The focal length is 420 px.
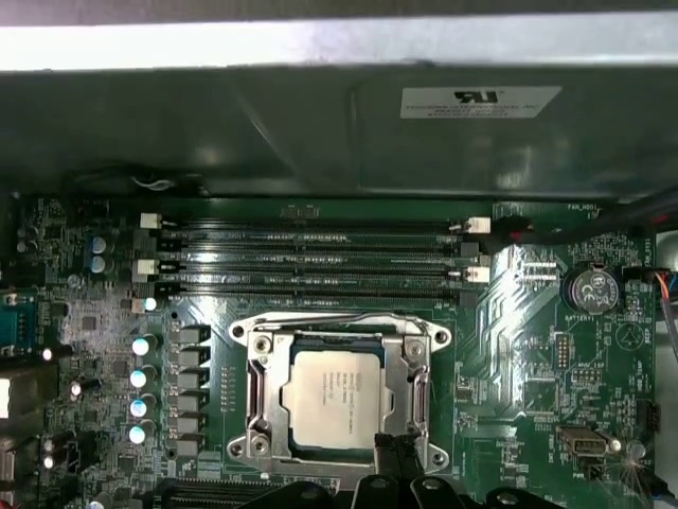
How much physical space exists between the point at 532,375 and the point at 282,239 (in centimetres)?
13.0

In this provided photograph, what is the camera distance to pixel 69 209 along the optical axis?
0.614 ft

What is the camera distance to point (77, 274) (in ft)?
0.670

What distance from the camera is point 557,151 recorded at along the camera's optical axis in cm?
12.1

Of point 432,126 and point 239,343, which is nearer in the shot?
point 432,126

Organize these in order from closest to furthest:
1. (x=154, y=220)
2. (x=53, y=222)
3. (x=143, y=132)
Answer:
(x=143, y=132)
(x=154, y=220)
(x=53, y=222)

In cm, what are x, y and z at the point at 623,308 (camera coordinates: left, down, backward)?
(-12.8, 2.2, -18.9)

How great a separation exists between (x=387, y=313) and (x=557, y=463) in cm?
10.3

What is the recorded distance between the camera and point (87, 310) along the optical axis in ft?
0.669

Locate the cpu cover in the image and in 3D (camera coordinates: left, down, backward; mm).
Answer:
(267,393), at (33, 62, -192)

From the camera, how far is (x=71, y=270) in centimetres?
20.5

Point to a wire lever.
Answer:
(339, 318)

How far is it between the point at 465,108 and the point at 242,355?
0.151 metres

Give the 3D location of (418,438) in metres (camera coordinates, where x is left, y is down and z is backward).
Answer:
(-0.036, 0.080, -0.187)

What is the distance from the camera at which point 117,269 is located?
203 millimetres

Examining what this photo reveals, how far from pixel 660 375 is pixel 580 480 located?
0.064 metres

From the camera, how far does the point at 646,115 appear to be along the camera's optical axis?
0.091m

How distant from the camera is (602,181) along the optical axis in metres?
0.160

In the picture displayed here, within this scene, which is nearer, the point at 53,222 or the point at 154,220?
the point at 154,220
